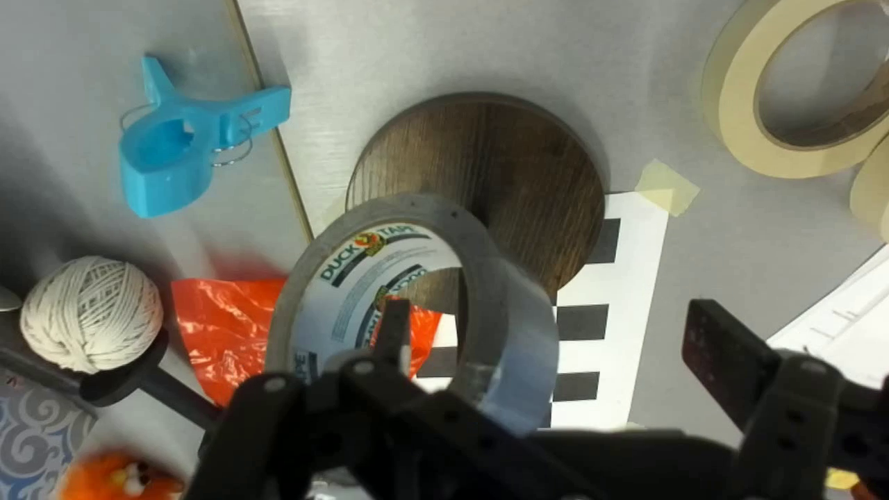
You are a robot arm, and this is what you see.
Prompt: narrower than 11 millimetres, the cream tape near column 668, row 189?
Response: No

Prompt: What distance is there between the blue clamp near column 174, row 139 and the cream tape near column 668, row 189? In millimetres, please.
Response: Roughly 290 millimetres

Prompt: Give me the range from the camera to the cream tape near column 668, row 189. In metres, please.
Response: Roughly 0.335 metres

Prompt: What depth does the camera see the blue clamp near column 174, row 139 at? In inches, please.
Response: Roughly 9.4 inches

